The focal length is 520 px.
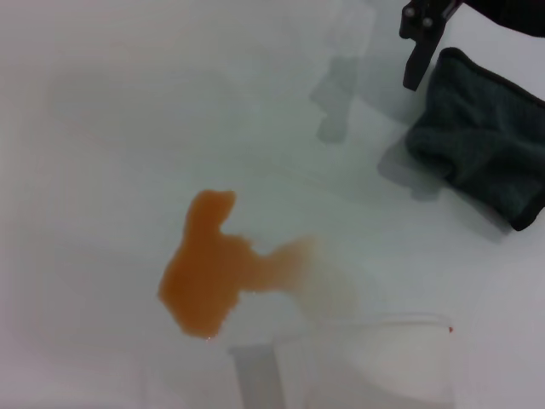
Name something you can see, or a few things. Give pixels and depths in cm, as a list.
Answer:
- blotch (214, 268): 25.2 cm
- rag (485, 149): 30.3 cm

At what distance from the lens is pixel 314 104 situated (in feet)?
1.055

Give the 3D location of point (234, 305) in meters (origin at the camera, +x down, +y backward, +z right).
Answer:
(0.047, -0.245, -0.015)

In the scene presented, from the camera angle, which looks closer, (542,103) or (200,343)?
(200,343)

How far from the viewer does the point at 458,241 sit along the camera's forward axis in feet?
0.975

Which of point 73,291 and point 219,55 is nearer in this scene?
point 73,291

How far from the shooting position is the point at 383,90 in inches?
13.50

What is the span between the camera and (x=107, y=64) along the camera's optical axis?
11.68 inches

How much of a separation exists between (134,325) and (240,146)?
11.5cm

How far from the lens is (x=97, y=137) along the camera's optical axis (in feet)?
0.892

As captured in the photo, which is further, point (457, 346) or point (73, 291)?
point (457, 346)

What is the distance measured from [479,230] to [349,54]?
0.143 m

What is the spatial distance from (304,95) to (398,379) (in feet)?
0.571

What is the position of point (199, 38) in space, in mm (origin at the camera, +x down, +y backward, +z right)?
(-105, -324, -42)

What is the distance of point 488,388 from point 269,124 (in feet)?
0.594

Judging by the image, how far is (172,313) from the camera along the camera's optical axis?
236 mm

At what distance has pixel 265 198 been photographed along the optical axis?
27.9cm

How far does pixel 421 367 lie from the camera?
254 millimetres
